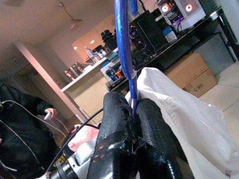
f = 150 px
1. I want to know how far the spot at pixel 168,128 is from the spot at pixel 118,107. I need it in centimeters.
2.4 cm
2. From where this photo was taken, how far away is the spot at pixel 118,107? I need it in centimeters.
7.0 cm
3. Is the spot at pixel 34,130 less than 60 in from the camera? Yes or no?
yes
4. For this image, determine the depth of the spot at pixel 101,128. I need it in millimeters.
68 mm
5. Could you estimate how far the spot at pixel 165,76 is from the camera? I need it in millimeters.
239 mm
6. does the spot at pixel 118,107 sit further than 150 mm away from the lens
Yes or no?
no
